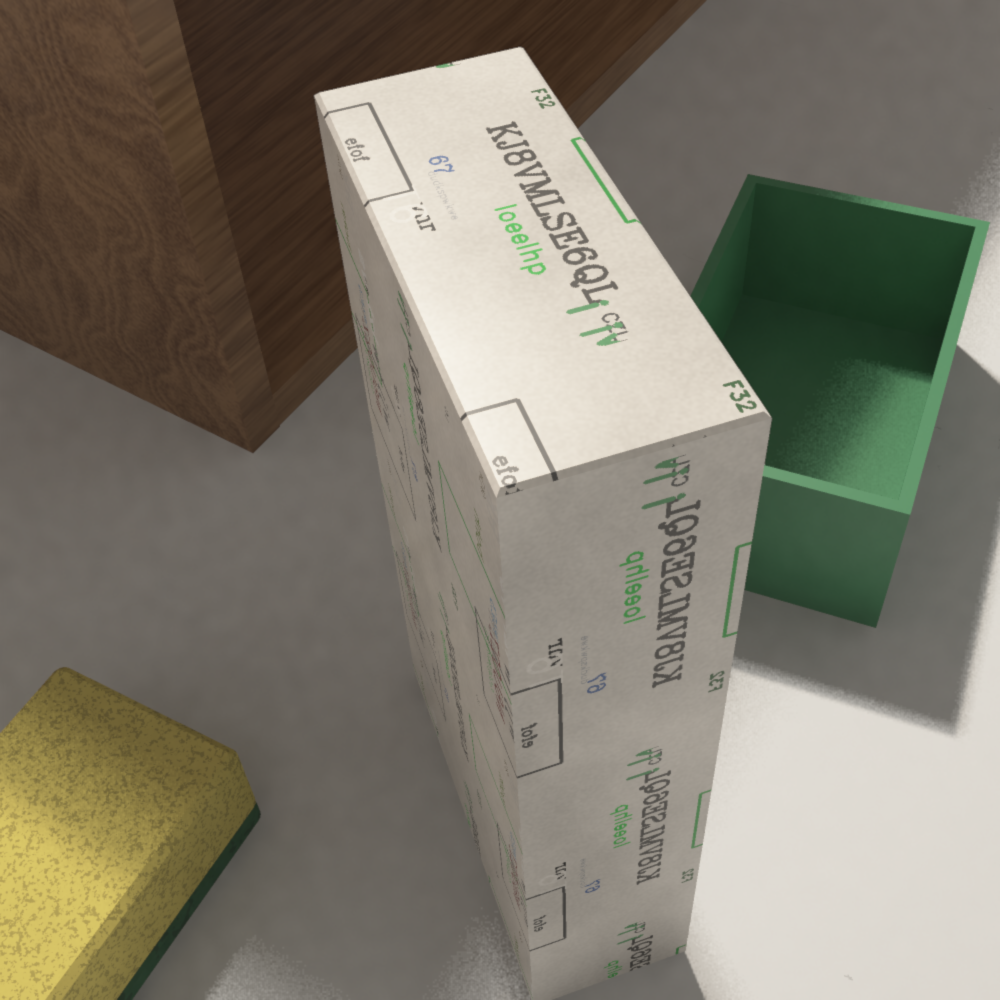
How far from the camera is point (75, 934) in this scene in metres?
0.280

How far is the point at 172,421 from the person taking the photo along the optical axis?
423 millimetres

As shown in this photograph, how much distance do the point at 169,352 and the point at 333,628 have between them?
10.1 cm

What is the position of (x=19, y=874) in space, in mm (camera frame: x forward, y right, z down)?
(289, -106, 83)

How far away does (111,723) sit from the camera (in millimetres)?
313

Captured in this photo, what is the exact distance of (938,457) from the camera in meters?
0.398

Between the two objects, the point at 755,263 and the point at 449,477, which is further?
the point at 755,263

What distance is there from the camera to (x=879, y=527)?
1.080ft

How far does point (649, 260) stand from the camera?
0.616 ft

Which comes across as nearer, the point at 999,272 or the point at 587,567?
the point at 587,567

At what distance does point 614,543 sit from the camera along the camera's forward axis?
176mm

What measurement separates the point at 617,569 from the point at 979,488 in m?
0.244

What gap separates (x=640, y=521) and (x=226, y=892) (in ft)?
0.625

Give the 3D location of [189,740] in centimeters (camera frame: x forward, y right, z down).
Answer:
(30.9, -7.3, 5.7)

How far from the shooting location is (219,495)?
1.316ft

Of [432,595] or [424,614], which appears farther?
[424,614]

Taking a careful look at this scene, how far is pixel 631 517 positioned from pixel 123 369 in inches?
11.37
